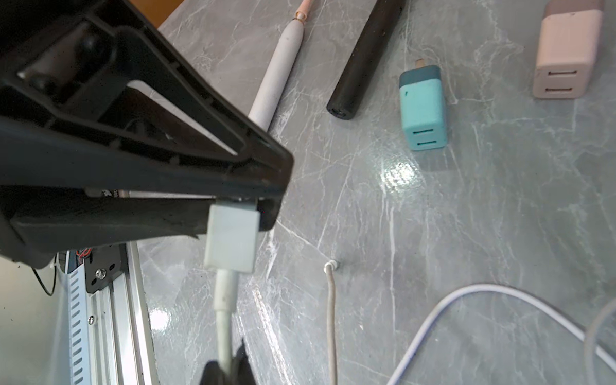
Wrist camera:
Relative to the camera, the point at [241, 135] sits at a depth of 10.1 centimeters.
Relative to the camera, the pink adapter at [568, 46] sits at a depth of 24.4 centimeters.
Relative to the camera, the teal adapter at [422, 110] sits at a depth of 26.6 centimeters.
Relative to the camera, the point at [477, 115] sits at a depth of 29.3 centimeters.
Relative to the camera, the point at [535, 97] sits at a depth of 28.2 centimeters.
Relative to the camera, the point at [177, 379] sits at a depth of 31.0 centimeters.
